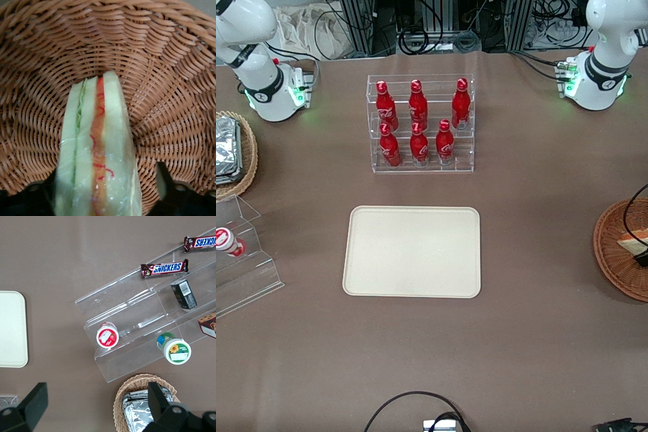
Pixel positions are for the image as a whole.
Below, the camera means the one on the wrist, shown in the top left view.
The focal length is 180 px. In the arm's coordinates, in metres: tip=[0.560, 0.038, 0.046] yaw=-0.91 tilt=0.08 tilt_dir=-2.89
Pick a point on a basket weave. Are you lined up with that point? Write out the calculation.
Basket weave: pixel (193, 103)
Going straight down, the gripper lands at: (116, 151)
Gap right in the picture ≈ 0.080 m
Gap up in the picture ≈ 0.053 m
Picture right, in the arm's axes = (cos(yaw), sin(yaw)) = (cos(-0.91), sin(-0.91)) = (0.614, -0.790)
Picture up, in the arm's axes = (-sin(yaw), cos(yaw)) = (0.790, 0.614)
Move = gap right × picture right + gap up × picture up = 0.080 × (0.614, -0.790) + 0.053 × (0.790, 0.614) = (0.091, -0.031) m
Target = tip + move = (0.560, 0.038) + (0.091, -0.031) = (0.651, 0.007) m
Distance to move = √(0.091² + (-0.031)²) = 0.096 m
Lined up (within 0.02 m)? 0.096 ≥ 0.02, so no
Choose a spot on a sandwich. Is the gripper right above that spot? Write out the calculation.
Sandwich: pixel (96, 153)
Going straight down, the gripper lands at: (116, 151)
Gap right in the picture ≈ -0.007 m
Gap up in the picture ≈ 0.033 m
Picture right, in the arm's axes = (cos(yaw), sin(yaw)) = (cos(-0.91), sin(-0.91)) = (0.614, -0.790)
Picture up, in the arm's axes = (-sin(yaw), cos(yaw)) = (0.790, 0.614)
Move = gap right × picture right + gap up × picture up = -0.007 × (0.614, -0.790) + 0.033 × (0.790, 0.614) = (0.022, 0.026) m
Target = tip + move = (0.560, 0.038) + (0.022, 0.026) = (0.582, 0.064) m
Distance to move = √(0.022² + 0.026²) = 0.034 m
Lined up (within 0.02 m)? 0.034 ≥ 0.02, so no
